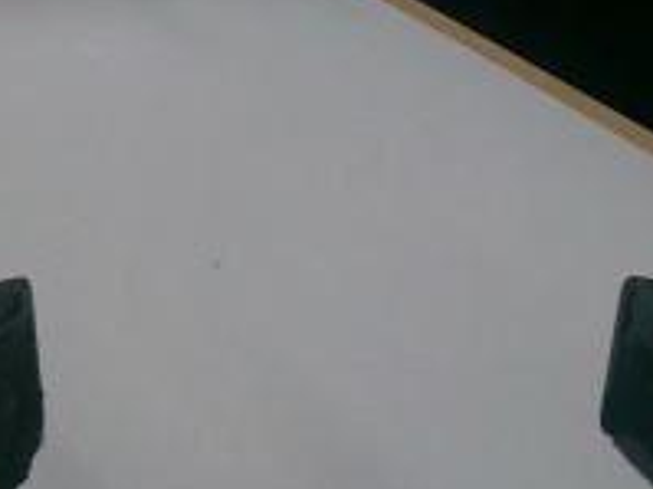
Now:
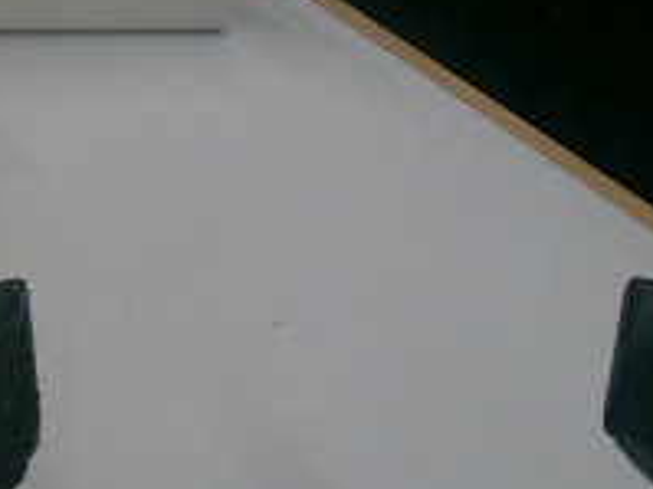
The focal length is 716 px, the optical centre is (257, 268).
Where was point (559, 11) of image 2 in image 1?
out of view
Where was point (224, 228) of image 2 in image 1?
[166, 169]
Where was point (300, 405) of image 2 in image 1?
[249, 354]
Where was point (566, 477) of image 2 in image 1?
[554, 413]
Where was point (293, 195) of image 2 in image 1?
[245, 131]
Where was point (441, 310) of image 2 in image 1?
[411, 242]
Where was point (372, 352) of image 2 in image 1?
[333, 292]
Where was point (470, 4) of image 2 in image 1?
out of view
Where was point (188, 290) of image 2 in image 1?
[122, 237]
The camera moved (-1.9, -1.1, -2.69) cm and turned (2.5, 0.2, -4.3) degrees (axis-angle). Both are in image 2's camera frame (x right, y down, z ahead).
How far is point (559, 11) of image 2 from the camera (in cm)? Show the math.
Same point in image 1: out of view, so can't triangulate
Estimated depth ≈ 150.4 cm
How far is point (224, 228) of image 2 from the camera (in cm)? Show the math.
Same point in image 1: (166, 169)
Lens distortion: small
Without the rotation = (166, 169) rotated by (-2.5, -0.2, 4.3) degrees = (170, 194)
Parallax in x = 170 − 224 = -54 px
Pixels from centre = 170 − 257 = -87 px
Depth = (focal length × move right − pixels from centre × move ahead) / parallax = (716 × (-1.9) − (-87) × (-2.69)) / (-54) = (-1360.4 − 234.03) / (-54) = -1594.43 / (-54) = 29.5 cm
